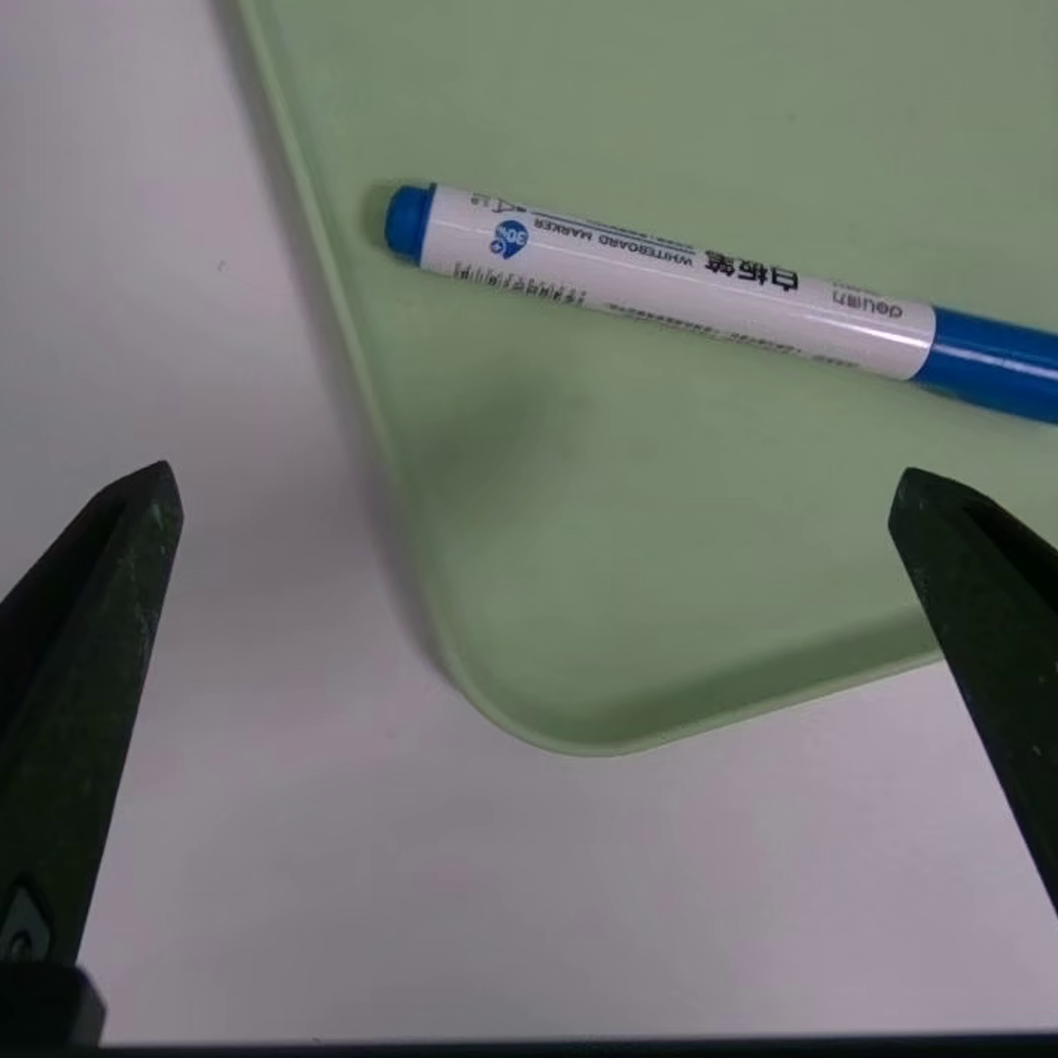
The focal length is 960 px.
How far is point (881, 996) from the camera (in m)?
0.223
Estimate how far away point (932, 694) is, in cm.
21.2
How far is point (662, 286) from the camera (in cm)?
18.1
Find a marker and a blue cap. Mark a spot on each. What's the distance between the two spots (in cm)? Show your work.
Marker: at (476, 237), depth: about 17.8 cm
Blue cap: at (1026, 371), depth: about 18.6 cm
Difference across the image: about 11.0 cm
Depth difference = 18.6 - 17.8 = 0.8 cm
Total distance = sqrt(difference across the image^2 + depth difference^2) = sqrt(11.0^2 + 0.8^2) = 11.0 cm
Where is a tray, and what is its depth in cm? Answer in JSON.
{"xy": [642, 472], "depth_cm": 20.1}
